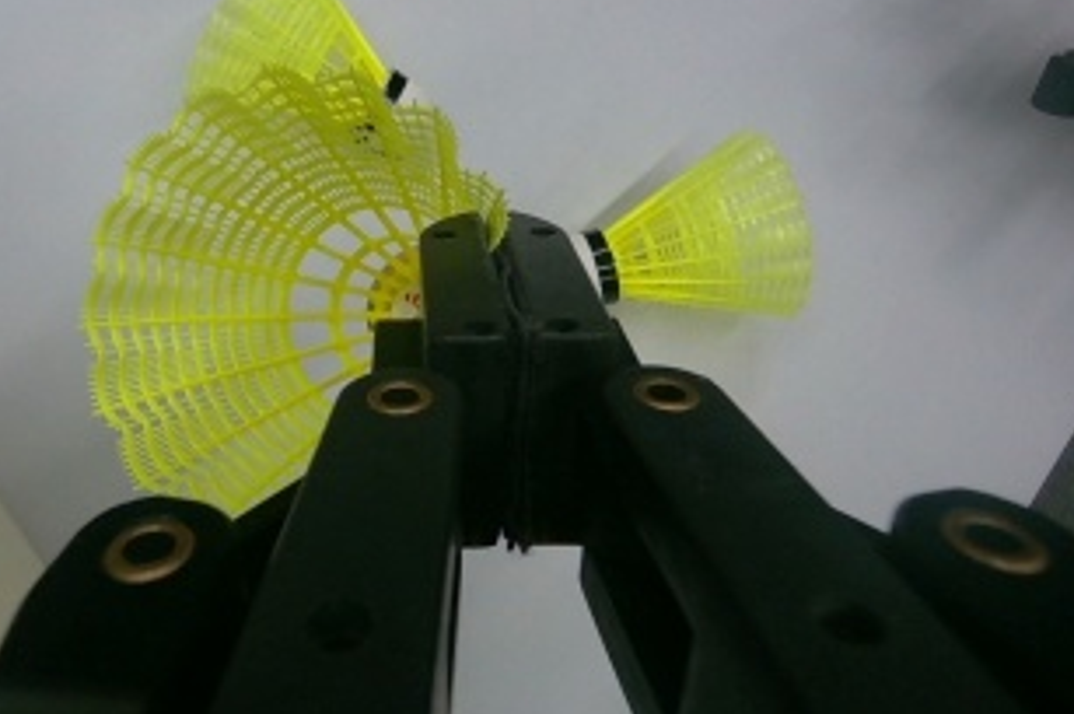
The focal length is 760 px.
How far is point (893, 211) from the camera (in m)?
0.31
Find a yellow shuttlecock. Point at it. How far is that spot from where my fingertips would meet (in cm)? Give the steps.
Where the fingertips would meet: pixel (467, 275), depth ≈ 10.8 cm
Yellow shuttlecock: pixel (704, 246), depth ≈ 24.1 cm
Ahead = object depth - fingertip depth = 24.1 - 10.8 = 13.3 cm
Right of the fingertips ≈ 8.1 cm
Down from the fingertips ≈ -1.5 cm
Distance = sqrt(ahead^2 + right^2 + down^2) = sqrt(13.3^2 + 8.1^2 + (-1.5)^2) = 15.6 cm
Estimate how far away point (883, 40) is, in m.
0.35
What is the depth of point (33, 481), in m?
0.22
